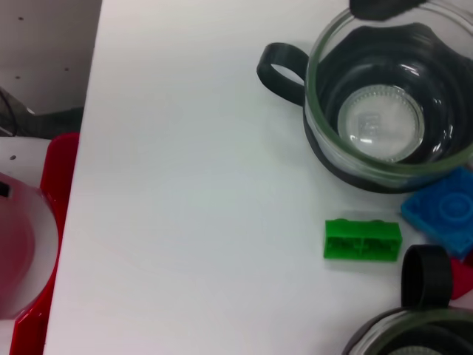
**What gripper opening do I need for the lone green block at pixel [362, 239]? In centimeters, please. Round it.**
About 2 centimeters.

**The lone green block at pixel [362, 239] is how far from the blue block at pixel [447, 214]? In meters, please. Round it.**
About 0.04 meters.

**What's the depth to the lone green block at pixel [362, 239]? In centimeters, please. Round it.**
About 20 centimeters.

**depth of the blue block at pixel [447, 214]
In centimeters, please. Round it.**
About 20 centimeters.

